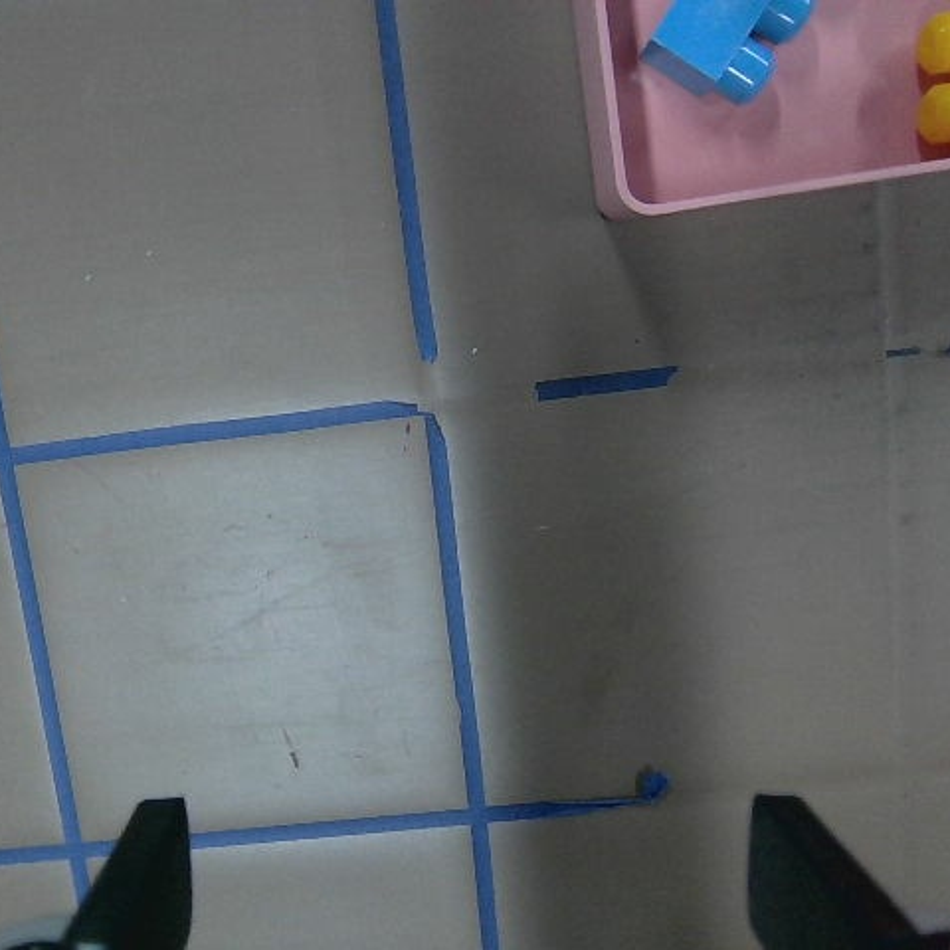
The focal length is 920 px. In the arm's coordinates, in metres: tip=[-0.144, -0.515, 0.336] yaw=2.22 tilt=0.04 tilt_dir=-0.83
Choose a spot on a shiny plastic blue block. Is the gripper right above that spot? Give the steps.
Shiny plastic blue block: pixel (707, 40)
Going straight down, the gripper lands at: (457, 509)
Error right in the picture ≈ 0.119 m
Error up in the picture ≈ 0.225 m
Picture right, in the arm's axes = (cos(yaw), sin(yaw)) = (cos(2.22), sin(2.22)) = (-0.605, 0.797)
Picture up, in the arm's axes = (-sin(yaw), cos(yaw)) = (-0.797, -0.605)
Move = error right × picture right + error up × picture up = 0.119 × (-0.605, 0.797) + 0.225 × (-0.797, -0.605) = (-0.251, -0.041) m
Goal = tip + move = (-0.144, -0.515) + (-0.251, -0.041) = (-0.395, -0.556) m
Distance to move = √((-0.251)² + (-0.041)²) = 0.254 m
Lined up (within 0.02 m)? 0.254 ≥ 0.02, so no
